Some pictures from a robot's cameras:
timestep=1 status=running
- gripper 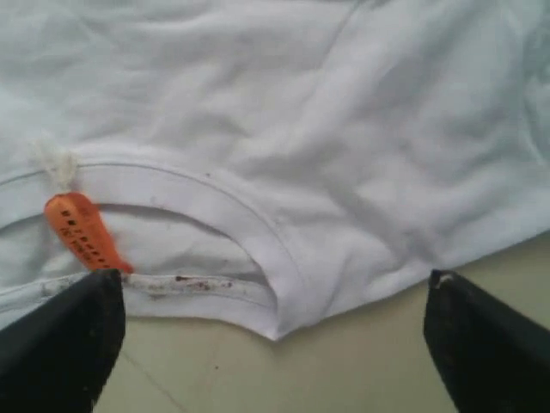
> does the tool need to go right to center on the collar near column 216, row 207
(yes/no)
no
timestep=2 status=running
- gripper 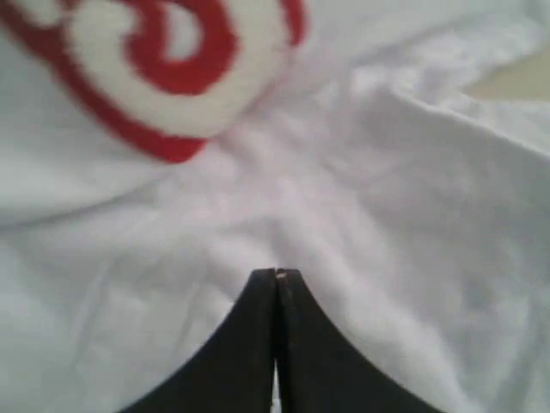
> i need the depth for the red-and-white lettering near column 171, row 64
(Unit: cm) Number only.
18.0
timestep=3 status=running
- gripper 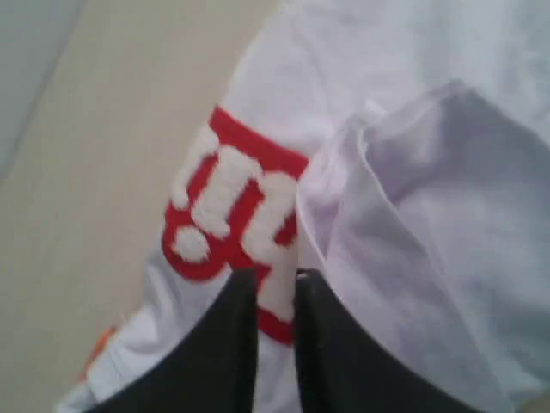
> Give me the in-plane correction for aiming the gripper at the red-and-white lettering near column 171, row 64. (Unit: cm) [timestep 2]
4.5 to the left / 5.8 up
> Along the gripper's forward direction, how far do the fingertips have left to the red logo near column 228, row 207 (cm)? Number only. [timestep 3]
8.3
